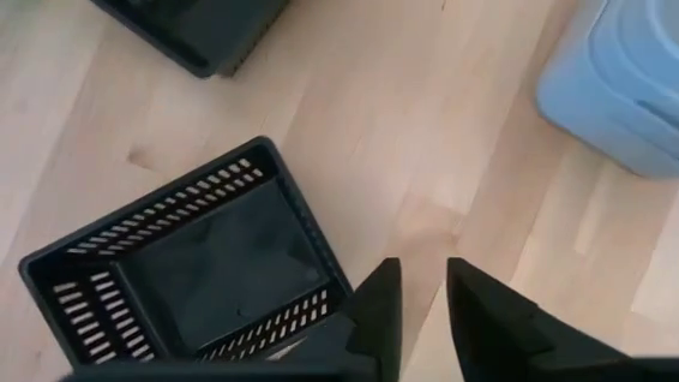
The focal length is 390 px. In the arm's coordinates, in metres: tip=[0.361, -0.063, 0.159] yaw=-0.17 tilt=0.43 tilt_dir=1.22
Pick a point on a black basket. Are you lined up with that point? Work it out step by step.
Black basket: at (180, 282)
Going straight down, the gripper lands at: (379, 255)
Error right in the picture ≈ -0.131 m
Error up in the picture ≈ -0.018 m
Picture right, in the arm's axes = (cos(yaw), sin(yaw)) = (cos(-0.17), sin(-0.17)) = (0.986, -0.169)
Picture up, in the arm's axes = (-sin(yaw), cos(yaw)) = (0.169, 0.986)
Move = error right × picture right + error up × picture up = -0.131 × (0.986, -0.169) + (-0.018) × (0.169, 0.986) = (-0.132, 0.004) m
Goal = tip + move = (0.361, -0.063) + (-0.132, 0.004) = (0.229, -0.059) m
Length of the move = √((-0.132)² + 0.004²) = 0.132 m
Lined up (within 0.02 m)? 0.132 ≥ 0.02, so no
